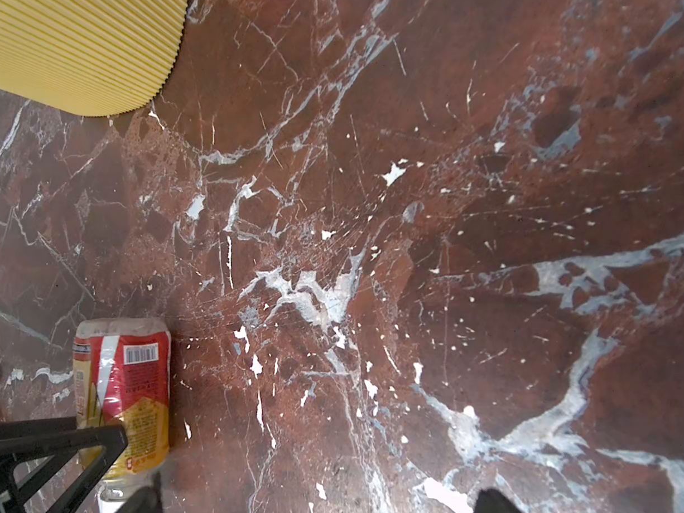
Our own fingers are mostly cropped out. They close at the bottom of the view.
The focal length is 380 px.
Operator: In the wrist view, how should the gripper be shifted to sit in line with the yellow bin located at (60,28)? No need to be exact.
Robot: Aligning the claw with the yellow bin in the end effector's frame takes 158 mm to the left and 120 mm up.
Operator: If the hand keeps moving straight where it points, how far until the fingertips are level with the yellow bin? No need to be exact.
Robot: Counting only the direction the gripper points, the yellow bin is ahead of the jaw tips by 226 mm.
